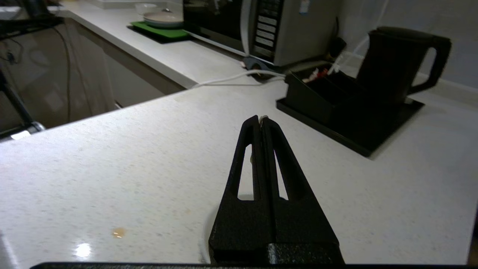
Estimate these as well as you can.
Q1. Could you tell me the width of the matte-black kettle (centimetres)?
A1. 18.1

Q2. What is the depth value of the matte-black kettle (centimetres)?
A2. 54.5

